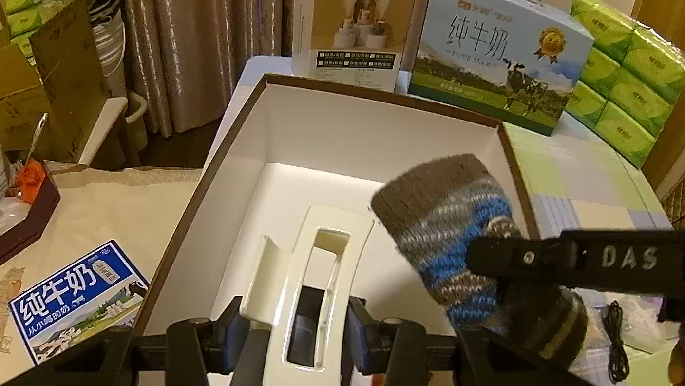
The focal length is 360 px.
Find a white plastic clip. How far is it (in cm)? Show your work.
Pixel: (270, 301)
Opposite edges: (247, 289), (346, 308)
Size in pixels = sqrt((346 - 247)^2 + (308 - 289)^2) = 101 px
True size: about 3.9 cm
Depth = focal length * true size / size in pixels = 360 * 3.9 / 101 = 13.9 cm
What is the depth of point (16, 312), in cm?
42.4
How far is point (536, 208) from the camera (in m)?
0.403
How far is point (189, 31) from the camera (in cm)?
130.8
